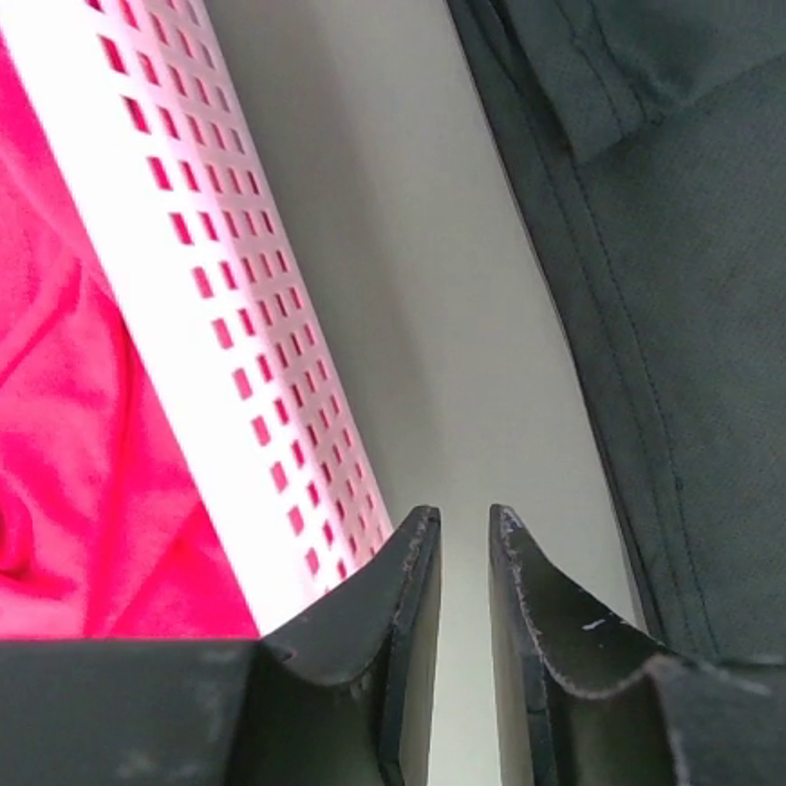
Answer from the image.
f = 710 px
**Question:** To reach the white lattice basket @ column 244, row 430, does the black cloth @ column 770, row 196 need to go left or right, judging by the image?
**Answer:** left

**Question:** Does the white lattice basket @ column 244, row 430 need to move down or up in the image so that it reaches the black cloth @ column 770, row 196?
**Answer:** up

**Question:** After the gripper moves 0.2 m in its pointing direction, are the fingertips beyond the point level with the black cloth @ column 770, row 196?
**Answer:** yep

